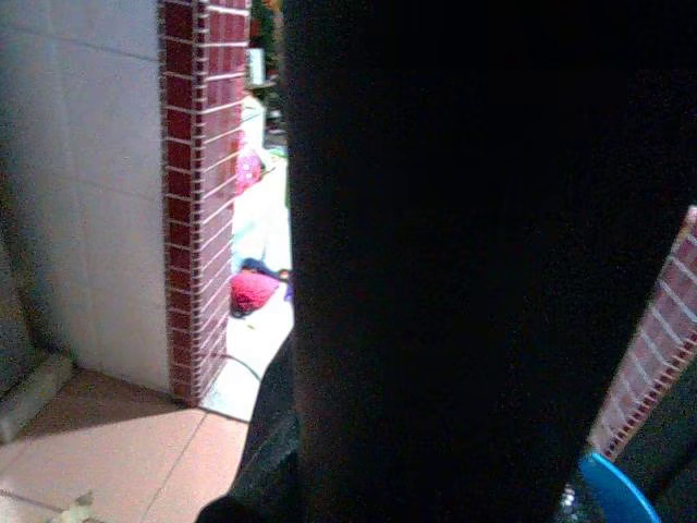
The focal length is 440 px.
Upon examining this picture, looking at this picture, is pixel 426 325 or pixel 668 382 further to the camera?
pixel 668 382

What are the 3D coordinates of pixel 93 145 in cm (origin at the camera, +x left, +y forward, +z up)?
(45.7, 79.9, 20.1)

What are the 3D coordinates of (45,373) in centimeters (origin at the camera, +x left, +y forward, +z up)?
(66.4, 97.8, -25.8)

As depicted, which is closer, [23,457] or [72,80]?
[72,80]

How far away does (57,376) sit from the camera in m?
1.003

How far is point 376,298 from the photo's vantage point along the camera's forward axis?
6.4 centimetres

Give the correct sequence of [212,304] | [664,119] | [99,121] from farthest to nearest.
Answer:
[212,304], [99,121], [664,119]

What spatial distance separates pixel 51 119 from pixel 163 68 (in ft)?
0.883

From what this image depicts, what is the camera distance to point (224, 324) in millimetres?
1092

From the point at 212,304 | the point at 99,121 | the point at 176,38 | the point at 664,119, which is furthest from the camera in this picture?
the point at 212,304

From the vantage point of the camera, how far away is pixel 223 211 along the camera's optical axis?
0.910m

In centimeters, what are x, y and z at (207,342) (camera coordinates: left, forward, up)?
(31.2, 99.5, -19.3)

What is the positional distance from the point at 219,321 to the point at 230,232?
222 millimetres

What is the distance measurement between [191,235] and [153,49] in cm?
31.3

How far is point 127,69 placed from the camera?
71.5 centimetres

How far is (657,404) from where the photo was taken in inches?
31.88

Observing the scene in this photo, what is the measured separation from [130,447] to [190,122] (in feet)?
2.231

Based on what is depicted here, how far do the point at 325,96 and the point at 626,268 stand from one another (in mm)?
47

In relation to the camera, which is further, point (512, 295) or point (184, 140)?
point (184, 140)

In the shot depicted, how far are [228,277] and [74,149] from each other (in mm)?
396

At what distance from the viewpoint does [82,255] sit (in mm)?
925

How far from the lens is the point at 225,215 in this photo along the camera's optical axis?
92.1cm

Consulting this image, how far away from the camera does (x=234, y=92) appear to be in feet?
2.677
